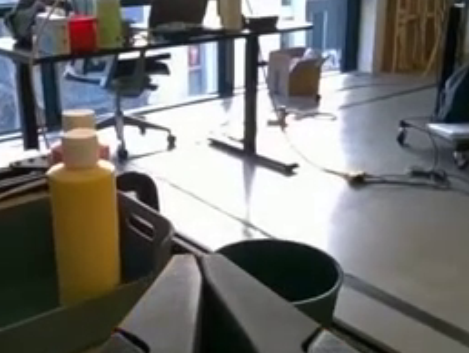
**gripper aperture needed for the yellow bottle?
[A] 12 millimetres [B] 47 millimetres [C] 24 millimetres**
B

**From the camera, how far is the yellow bottle?
[A] 229 millimetres [B] 782 millimetres [C] 423 millimetres**
C

**The yellow bottle — real length?
[A] 94 millimetres [B] 186 millimetres [C] 132 millimetres**
C

